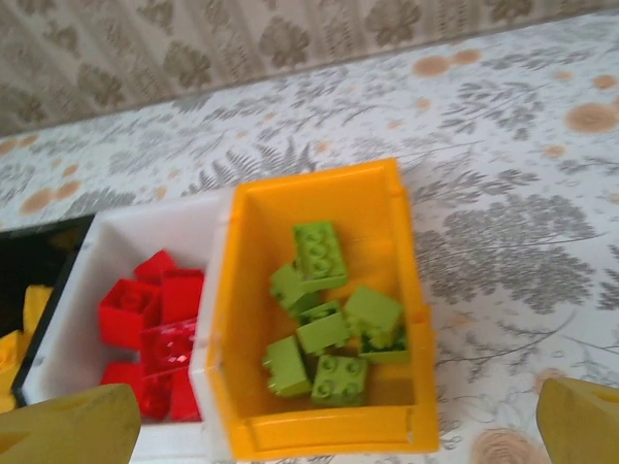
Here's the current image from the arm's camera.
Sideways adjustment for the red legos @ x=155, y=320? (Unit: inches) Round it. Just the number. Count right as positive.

-5

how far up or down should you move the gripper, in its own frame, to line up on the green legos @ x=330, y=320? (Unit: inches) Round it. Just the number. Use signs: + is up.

-3

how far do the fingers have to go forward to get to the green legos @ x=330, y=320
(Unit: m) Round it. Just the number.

0.15

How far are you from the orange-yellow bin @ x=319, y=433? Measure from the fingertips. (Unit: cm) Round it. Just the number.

14

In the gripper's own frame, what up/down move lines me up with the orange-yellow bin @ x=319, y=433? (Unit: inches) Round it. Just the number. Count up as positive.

-5

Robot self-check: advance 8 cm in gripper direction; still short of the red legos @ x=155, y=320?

yes

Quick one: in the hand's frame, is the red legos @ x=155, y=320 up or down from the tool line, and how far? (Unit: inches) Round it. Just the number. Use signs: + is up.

-4

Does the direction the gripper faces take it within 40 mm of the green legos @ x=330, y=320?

no

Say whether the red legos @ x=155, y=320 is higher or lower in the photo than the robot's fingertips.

higher

